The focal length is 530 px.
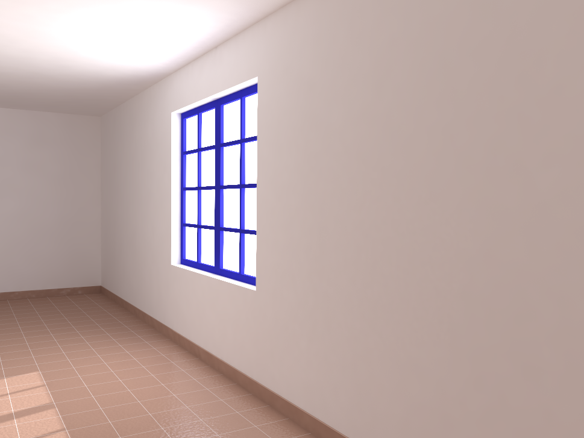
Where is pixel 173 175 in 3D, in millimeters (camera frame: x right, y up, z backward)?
(-1120, 415, -5040)

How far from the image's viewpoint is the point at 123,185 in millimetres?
6532

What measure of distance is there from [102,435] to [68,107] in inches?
198

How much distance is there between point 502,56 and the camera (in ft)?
6.41

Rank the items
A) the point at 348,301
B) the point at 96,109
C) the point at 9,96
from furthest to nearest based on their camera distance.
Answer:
the point at 96,109 → the point at 9,96 → the point at 348,301

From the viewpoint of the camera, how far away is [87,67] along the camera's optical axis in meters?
4.79

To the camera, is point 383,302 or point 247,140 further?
point 247,140

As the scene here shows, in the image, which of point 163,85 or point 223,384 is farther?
point 163,85

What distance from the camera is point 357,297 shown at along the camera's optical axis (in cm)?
267

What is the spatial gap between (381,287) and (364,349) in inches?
13.5

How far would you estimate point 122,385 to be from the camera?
3.76 m

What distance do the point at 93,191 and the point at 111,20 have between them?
4402mm

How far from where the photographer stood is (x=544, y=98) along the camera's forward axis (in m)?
1.82

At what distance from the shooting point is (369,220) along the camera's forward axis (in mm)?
2594

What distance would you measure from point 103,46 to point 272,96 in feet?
5.27

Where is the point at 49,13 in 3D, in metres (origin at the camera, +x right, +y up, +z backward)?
(-1.55, 1.31, -3.42)

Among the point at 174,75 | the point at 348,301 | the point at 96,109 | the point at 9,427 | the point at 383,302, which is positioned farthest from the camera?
the point at 96,109

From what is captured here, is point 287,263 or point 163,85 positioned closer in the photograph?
point 287,263

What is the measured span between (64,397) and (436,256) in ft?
8.78

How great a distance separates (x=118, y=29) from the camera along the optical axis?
12.2 ft

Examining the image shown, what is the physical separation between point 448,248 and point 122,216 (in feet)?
17.0

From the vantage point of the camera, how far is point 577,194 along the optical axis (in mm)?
1718

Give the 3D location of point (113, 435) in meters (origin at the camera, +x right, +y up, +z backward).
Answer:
(-0.99, -1.20, -2.95)
